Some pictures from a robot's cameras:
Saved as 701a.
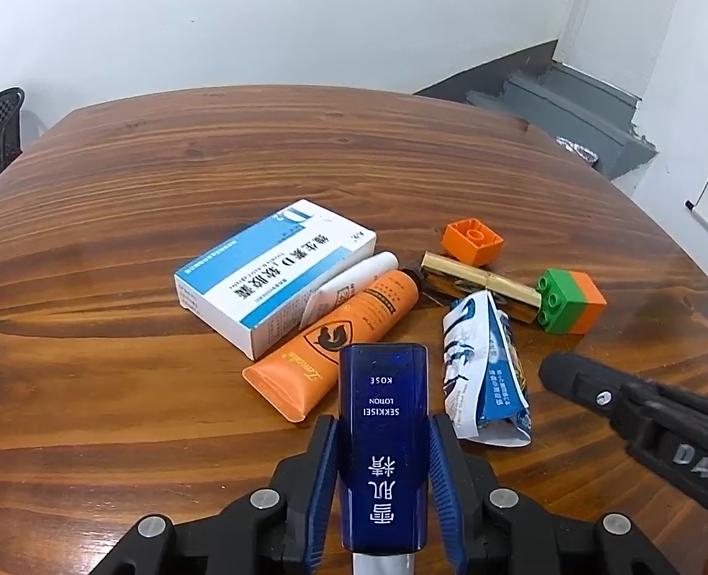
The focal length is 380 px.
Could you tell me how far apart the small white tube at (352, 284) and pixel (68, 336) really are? roughly 7 inches
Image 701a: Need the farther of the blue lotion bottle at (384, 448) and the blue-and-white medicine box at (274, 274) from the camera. the blue-and-white medicine box
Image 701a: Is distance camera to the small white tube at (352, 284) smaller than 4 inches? no
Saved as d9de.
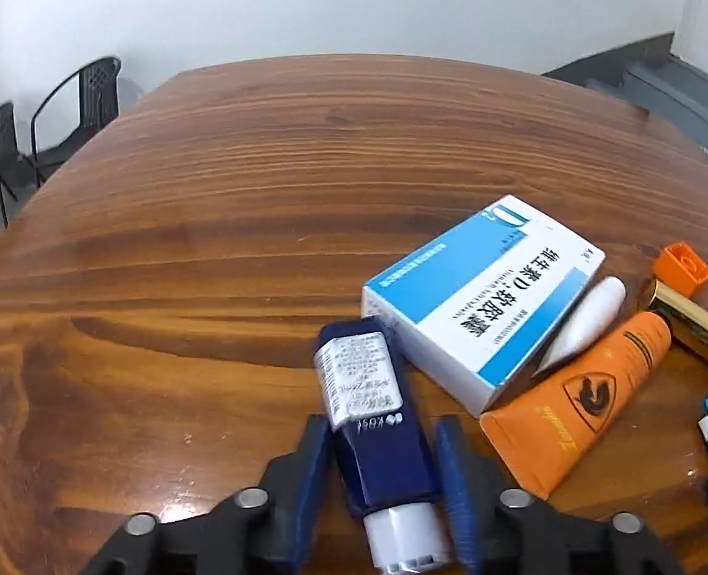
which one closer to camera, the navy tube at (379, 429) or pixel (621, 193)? the navy tube at (379, 429)
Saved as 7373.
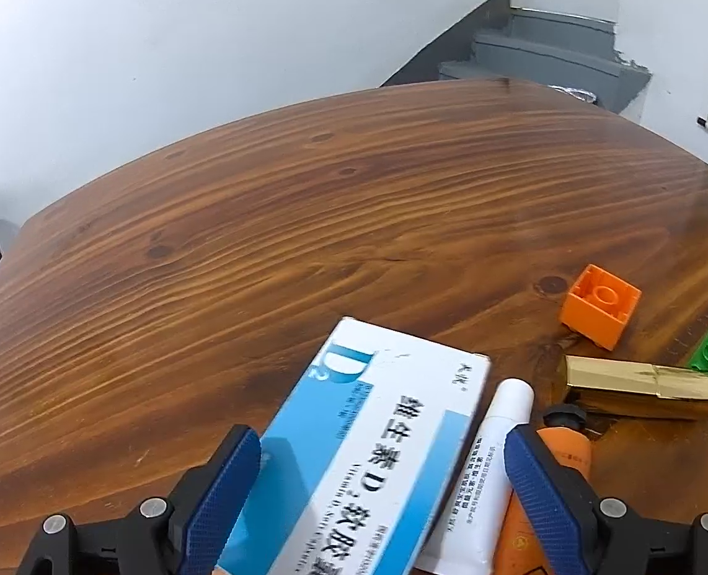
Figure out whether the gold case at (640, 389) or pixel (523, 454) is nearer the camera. pixel (523, 454)
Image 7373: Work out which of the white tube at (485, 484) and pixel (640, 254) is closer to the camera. the white tube at (485, 484)
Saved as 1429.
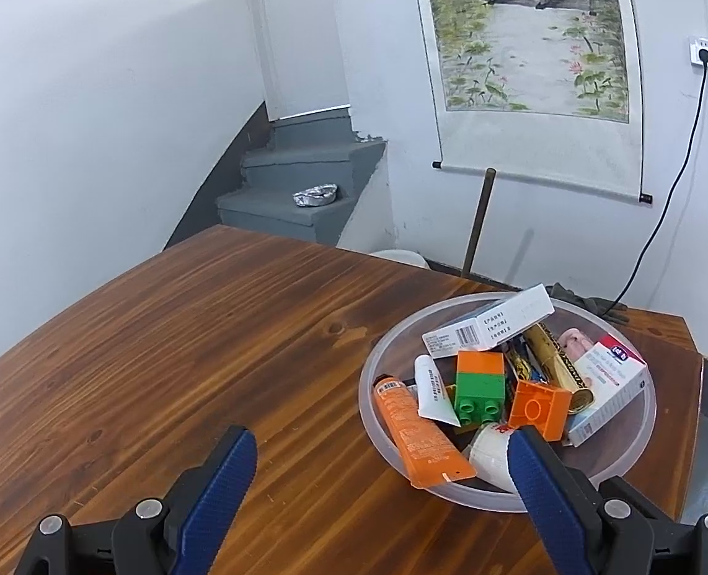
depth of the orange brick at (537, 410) roughly 8 inches
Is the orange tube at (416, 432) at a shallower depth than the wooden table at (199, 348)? yes
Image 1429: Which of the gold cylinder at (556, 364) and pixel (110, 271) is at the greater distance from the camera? pixel (110, 271)
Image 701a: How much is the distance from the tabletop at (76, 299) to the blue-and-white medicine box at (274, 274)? roughly 5 inches
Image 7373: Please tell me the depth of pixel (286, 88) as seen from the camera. roughly 60 inches
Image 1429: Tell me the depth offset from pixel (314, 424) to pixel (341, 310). roughly 6 inches
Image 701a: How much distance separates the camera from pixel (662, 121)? roughly 41 inches
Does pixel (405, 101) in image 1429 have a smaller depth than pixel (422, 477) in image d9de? no
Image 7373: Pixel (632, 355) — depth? roughly 6 inches
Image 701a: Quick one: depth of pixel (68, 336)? roughly 7 inches
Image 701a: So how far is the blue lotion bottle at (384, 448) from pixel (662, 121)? roughly 67 inches
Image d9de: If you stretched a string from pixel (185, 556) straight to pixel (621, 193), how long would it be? roughly 14 inches
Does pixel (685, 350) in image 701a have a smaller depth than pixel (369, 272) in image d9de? no
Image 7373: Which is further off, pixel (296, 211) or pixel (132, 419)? pixel (296, 211)
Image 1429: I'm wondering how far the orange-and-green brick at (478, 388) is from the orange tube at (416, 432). roughly 2 inches
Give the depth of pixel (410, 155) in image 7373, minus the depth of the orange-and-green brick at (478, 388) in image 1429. 5 inches
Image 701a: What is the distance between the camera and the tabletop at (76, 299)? roughly 8 inches
